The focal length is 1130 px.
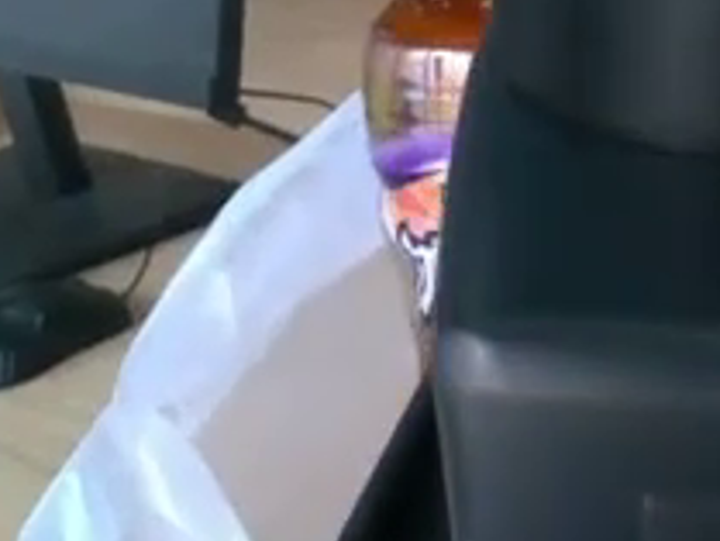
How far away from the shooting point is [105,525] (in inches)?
9.36

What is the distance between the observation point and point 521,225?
5.6cm

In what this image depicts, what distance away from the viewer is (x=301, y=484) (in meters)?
0.361

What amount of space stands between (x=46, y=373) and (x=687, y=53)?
1.728ft

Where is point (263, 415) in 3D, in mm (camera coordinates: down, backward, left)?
(42, -336, 27)

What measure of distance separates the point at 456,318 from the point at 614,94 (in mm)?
17

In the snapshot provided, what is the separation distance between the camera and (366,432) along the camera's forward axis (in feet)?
1.249

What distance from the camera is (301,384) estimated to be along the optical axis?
350mm

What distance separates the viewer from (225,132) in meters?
0.845

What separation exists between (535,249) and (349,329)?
313 mm

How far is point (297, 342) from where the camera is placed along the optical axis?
346 mm

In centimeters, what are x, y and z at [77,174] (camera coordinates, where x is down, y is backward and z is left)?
(-5.7, -75.2, 16.7)

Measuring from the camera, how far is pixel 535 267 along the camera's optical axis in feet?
0.172

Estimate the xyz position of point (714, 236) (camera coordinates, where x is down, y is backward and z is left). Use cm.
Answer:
(-0.2, -5.3, -1.7)

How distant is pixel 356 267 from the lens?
0.366 metres

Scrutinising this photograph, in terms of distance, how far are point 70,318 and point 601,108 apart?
1.729 ft

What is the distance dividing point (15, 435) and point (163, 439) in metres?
0.266
